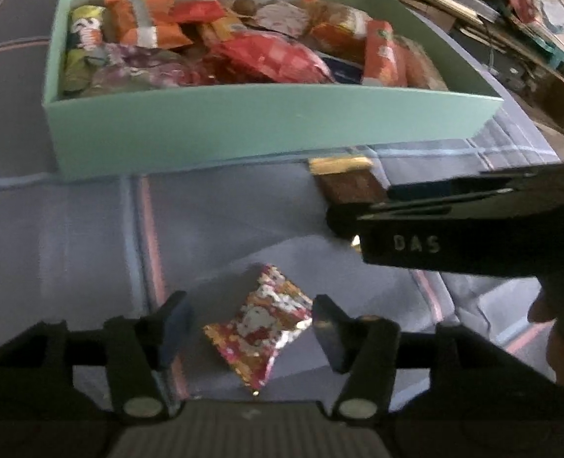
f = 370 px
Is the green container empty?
No, it holds wrapped items.

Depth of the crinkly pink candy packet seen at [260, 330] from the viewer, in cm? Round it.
16

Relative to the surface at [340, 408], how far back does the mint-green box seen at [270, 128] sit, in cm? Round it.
15

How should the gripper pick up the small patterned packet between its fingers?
Close the fingers gently around its middle so the contents aren't crushed.

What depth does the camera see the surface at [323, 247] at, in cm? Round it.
21

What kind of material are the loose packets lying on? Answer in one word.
Fabric

